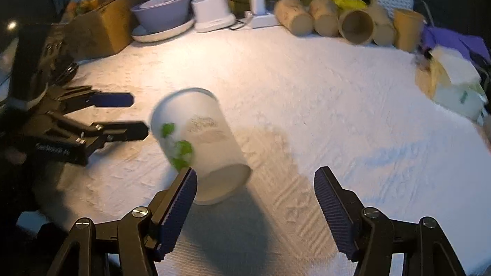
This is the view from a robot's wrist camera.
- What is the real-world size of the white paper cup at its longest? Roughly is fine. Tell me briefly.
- Best guess, 9 cm.
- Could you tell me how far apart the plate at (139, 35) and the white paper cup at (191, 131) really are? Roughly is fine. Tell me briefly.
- Around 45 cm.
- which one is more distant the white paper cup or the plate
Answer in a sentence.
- It's the plate.
